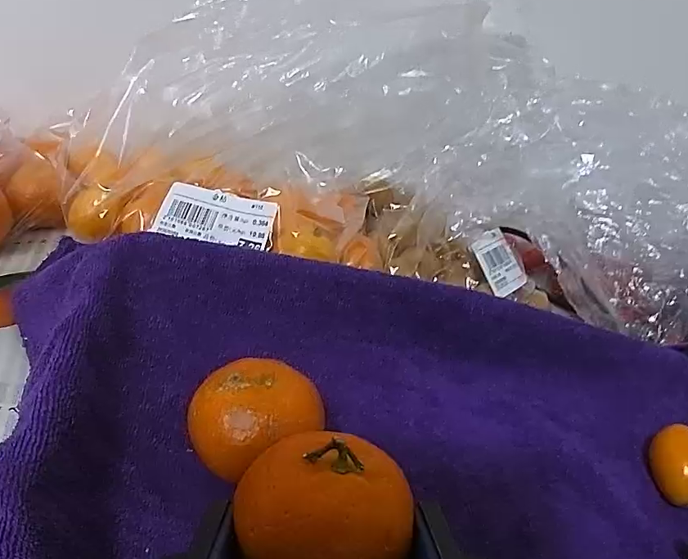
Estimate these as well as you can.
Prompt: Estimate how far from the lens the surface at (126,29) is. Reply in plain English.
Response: The camera is 27.1 centimeters from the surface at (126,29).

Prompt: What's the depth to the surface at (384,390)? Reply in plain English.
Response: 20.2 centimeters, roughly.

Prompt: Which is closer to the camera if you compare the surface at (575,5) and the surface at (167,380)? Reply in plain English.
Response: Closer: the surface at (167,380)

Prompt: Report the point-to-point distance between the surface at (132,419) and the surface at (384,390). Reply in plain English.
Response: approx 10.2 centimeters

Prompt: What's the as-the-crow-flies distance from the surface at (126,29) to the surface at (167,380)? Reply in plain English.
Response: 23.8 centimeters or so.

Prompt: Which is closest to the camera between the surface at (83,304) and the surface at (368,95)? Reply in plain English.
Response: The surface at (83,304) is closer.

